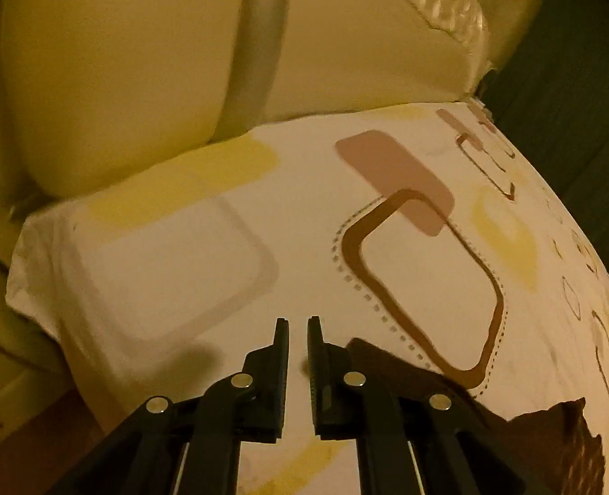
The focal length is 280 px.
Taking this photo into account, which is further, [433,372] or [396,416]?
[433,372]

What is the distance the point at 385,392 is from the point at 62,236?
246 mm

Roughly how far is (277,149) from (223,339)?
8.79 inches

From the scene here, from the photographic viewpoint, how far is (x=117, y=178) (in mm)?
208

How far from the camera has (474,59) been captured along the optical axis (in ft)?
2.744

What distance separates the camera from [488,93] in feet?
6.225

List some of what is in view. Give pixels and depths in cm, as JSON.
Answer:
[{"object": "cream padded headboard", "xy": [138, 68], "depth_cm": 15.5}, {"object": "garment", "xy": [381, 356], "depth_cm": 21.2}]

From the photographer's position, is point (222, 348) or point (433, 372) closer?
point (222, 348)

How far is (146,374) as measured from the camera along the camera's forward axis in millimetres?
145

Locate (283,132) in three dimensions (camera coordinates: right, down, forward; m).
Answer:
(-0.027, -0.148, 0.335)

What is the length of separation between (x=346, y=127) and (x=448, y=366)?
0.363 m

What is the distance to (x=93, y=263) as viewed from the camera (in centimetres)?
16.5

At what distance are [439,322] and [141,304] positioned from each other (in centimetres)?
27.1

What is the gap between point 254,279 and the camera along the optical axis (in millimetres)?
213

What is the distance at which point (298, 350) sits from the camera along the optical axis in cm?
19.4

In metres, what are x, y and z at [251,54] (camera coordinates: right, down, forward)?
(-0.051, -0.190, 0.220)

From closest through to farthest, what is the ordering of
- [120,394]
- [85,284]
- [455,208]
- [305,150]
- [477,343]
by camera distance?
[120,394] < [85,284] < [477,343] < [305,150] < [455,208]

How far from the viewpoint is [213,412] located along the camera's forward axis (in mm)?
61
